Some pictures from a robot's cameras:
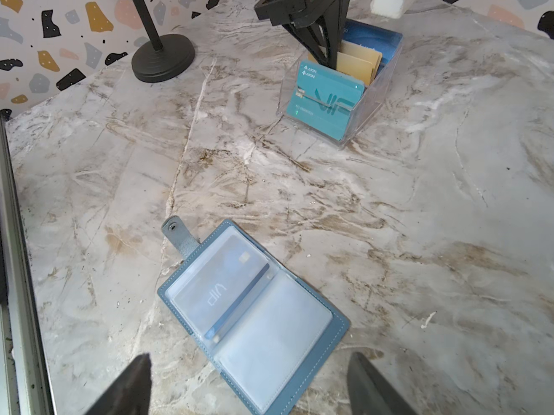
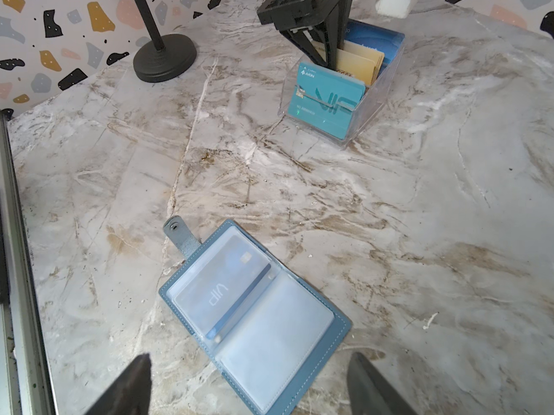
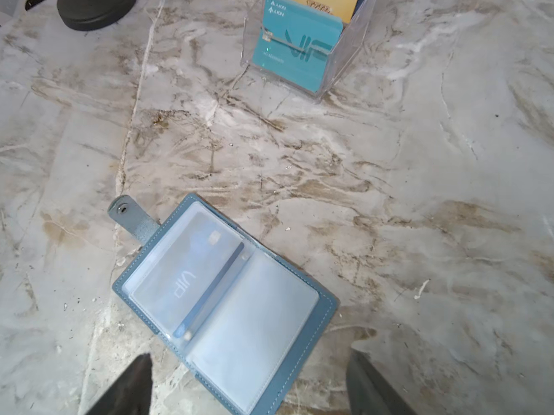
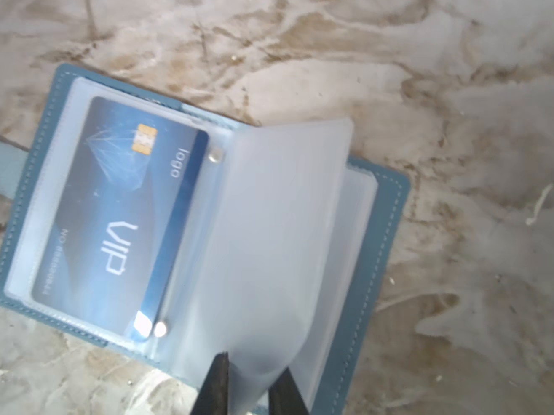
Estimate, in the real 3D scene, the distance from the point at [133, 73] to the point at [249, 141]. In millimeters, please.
My estimate is 61 millimetres.
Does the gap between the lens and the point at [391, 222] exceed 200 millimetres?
nope
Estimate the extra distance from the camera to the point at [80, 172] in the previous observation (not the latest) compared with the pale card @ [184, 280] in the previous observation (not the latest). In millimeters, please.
That's about 53 millimetres.
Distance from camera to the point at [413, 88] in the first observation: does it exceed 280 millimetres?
yep
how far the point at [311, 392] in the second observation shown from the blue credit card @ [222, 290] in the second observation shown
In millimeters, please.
About 108 millimetres apart.
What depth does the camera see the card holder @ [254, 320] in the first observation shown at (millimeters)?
252 millimetres or so.
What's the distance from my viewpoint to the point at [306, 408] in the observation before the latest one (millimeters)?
Somewhere near 199 millimetres.
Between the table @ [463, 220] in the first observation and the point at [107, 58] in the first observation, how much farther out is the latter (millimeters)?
269 millimetres more distance.
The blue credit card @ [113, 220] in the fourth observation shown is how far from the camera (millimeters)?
111 millimetres.
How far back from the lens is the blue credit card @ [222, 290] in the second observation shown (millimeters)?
The depth is 268 millimetres.
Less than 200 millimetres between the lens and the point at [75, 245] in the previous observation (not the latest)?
nope
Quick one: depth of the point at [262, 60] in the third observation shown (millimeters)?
Roughly 312 millimetres.
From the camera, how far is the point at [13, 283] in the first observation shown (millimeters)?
The point at [13, 283] in the first observation shown sits about 296 millimetres away.
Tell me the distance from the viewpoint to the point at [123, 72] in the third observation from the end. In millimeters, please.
I'd say 493 millimetres.
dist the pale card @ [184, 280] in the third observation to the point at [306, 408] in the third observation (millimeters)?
approx 123 millimetres
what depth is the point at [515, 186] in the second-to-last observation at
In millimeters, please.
Maybe 261 millimetres.
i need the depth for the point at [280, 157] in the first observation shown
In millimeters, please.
Somewhere near 355 millimetres.
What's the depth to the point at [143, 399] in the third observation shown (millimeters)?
It's about 82 millimetres away.
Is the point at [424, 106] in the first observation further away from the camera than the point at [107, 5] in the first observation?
nope
